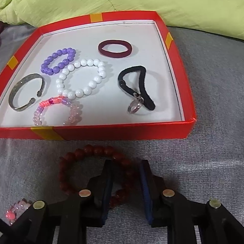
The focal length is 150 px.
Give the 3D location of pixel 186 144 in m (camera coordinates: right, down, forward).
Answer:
(0.060, 0.020, 0.131)

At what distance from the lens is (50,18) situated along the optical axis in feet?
0.963

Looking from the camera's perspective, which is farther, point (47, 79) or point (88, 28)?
point (88, 28)

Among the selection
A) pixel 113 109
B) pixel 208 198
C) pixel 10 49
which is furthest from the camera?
pixel 10 49

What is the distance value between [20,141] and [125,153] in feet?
0.402

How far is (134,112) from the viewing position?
14.7cm

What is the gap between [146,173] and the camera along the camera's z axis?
0.327 feet

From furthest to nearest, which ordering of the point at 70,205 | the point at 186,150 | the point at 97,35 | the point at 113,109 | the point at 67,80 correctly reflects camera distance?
the point at 97,35
the point at 67,80
the point at 113,109
the point at 186,150
the point at 70,205

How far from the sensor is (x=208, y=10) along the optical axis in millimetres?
212

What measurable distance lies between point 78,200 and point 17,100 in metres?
0.182

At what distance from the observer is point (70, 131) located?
0.123m

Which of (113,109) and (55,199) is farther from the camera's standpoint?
(113,109)

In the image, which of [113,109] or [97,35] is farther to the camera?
[97,35]

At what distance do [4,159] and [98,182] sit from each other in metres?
0.134

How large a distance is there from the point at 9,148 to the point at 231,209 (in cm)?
24.3

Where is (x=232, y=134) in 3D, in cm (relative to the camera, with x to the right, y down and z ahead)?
(11.8, 1.2, 13.2)

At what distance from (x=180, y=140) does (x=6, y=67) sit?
11.27 inches

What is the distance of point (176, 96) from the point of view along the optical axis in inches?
6.14

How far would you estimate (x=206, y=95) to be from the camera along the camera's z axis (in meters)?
0.161

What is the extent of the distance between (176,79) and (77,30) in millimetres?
244

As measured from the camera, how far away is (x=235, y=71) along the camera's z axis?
185 mm

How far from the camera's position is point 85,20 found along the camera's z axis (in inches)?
10.49

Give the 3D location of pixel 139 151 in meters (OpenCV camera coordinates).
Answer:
(0.015, 0.025, 0.132)
